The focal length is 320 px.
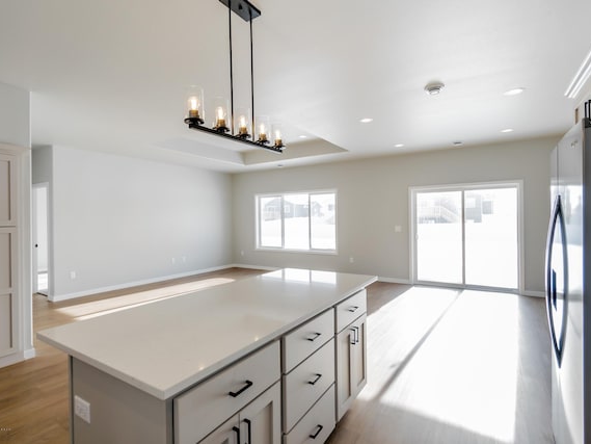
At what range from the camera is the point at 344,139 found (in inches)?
198

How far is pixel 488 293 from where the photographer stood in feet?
18.2

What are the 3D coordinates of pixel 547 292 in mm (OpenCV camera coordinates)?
(1400, 393, 1825)

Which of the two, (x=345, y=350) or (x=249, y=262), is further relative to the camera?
(x=249, y=262)

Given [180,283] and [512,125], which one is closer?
[512,125]

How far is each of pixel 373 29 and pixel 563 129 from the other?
4219 mm

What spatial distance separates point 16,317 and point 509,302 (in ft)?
20.7

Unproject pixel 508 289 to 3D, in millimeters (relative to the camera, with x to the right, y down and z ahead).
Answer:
(3635, 1158, 5585)

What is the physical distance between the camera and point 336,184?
7049 mm

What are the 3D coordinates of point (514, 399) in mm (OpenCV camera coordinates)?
(1614, 1314, 2412)

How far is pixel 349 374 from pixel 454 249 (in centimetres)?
466

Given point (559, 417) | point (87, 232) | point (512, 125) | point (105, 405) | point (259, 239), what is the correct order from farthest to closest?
point (259, 239)
point (87, 232)
point (512, 125)
point (559, 417)
point (105, 405)

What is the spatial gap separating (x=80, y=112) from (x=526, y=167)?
21.4 feet

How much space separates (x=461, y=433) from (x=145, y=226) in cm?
607

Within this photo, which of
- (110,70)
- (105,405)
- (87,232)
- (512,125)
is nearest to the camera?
(105,405)

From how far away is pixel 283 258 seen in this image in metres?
7.78

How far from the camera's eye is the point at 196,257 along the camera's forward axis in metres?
7.44

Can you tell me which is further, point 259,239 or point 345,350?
point 259,239

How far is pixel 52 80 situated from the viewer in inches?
108

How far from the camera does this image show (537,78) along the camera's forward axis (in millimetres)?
2974

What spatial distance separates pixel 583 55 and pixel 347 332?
2797 mm

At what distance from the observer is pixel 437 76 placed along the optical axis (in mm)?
2870

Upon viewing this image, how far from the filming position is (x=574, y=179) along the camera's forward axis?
1372 millimetres
